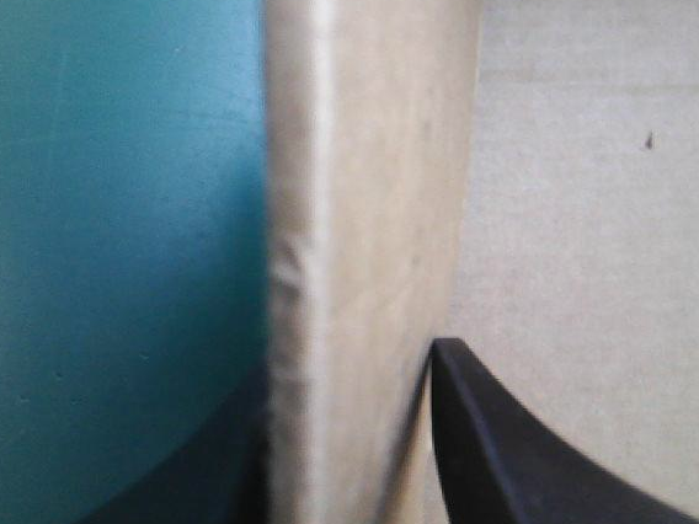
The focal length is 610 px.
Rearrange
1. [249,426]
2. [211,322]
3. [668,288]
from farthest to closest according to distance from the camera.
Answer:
[211,322]
[668,288]
[249,426]

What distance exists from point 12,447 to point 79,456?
0.074ft

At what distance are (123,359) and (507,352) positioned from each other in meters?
0.14

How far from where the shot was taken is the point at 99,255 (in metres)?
0.23

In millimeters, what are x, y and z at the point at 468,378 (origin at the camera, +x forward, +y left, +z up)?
(99, -19, -19)

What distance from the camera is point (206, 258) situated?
0.24 m

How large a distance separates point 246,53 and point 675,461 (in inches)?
8.16

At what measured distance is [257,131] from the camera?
24.2 cm

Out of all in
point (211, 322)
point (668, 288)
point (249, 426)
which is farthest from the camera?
point (211, 322)

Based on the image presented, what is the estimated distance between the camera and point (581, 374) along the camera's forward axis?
17.8 centimetres

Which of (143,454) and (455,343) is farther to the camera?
(143,454)

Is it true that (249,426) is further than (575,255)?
No

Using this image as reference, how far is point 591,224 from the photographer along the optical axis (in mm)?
172

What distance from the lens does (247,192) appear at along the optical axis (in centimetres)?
24.2

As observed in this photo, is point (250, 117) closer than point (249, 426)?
No

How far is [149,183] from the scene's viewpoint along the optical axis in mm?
236

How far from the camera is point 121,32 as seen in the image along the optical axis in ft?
0.77

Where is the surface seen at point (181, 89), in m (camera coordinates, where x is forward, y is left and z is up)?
(0.240, 0.066, 0.069)

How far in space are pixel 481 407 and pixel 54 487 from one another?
19.5 centimetres

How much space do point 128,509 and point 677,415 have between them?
0.530ft

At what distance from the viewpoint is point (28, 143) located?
0.23m

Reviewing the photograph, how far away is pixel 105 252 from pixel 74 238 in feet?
0.04

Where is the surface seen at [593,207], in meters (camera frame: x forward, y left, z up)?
(0.171, -0.069, 0.016)
